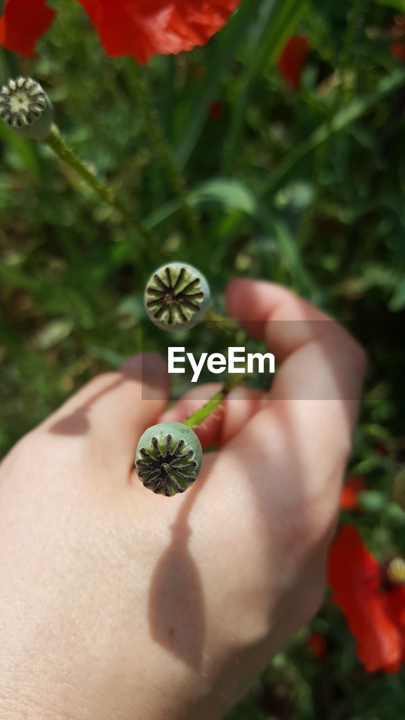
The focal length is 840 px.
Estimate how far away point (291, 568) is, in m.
0.189
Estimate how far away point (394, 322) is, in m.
0.318
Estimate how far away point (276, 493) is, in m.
0.187
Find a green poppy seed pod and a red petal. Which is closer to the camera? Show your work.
Green poppy seed pod: pixel (169, 458), depth: about 15.2 cm
Red petal: pixel (363, 601), depth: about 24.0 cm
Depths: 15.2 < 24.0
Closer to the camera: green poppy seed pod
